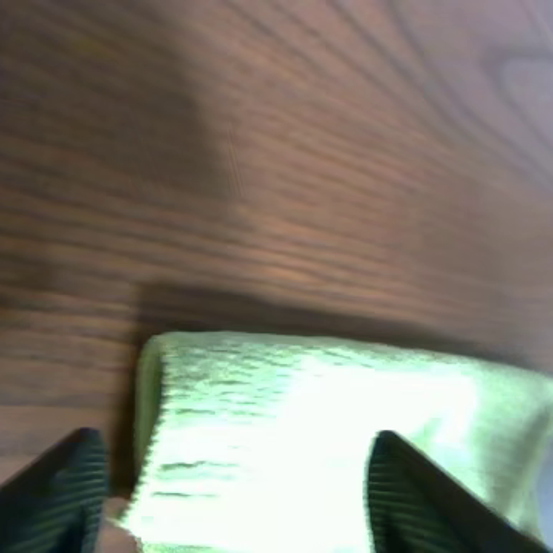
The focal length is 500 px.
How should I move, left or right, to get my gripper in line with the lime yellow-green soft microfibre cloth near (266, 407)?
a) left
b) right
b
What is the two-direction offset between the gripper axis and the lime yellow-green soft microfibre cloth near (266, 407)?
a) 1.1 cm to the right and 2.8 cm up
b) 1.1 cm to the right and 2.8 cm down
b
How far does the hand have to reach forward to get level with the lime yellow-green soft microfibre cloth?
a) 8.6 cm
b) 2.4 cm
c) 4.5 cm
c
